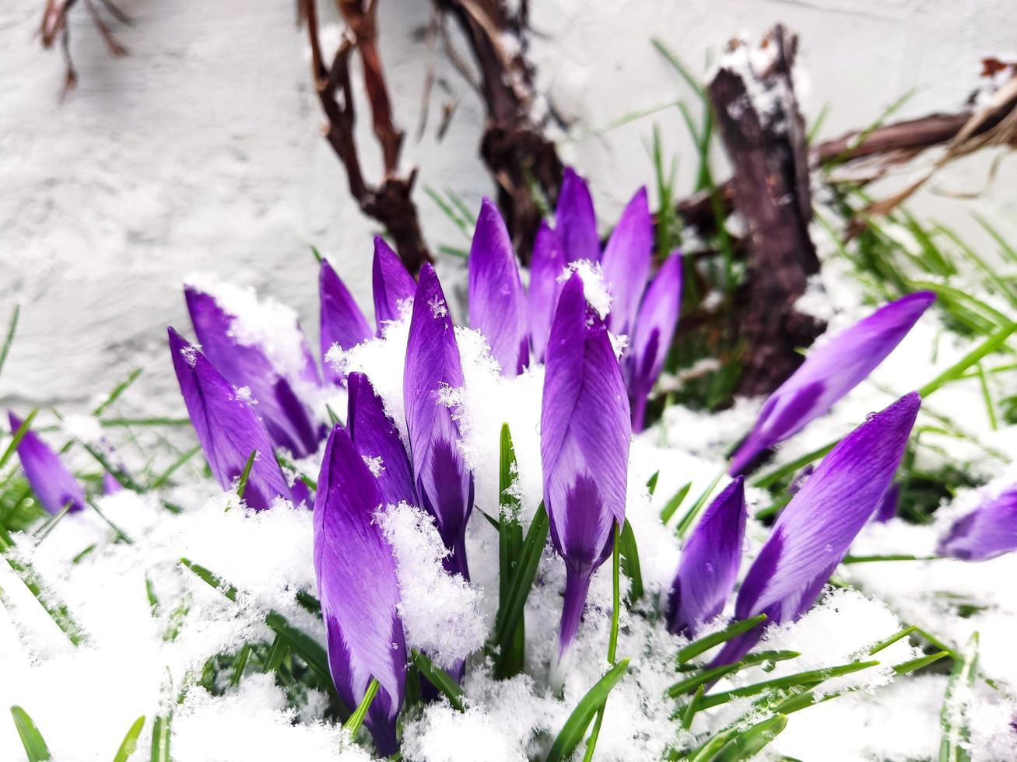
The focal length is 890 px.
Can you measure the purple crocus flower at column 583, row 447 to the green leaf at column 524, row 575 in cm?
About 2.8 cm, straight-line.
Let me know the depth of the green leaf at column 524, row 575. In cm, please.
Approximately 13.1 cm.
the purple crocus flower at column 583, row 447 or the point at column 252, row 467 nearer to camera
The purple crocus flower at column 583, row 447 is closer.
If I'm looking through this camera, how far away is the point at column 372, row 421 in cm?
The camera is 12.0 cm from the point at column 372, row 421.
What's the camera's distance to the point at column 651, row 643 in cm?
About 14.3 cm.
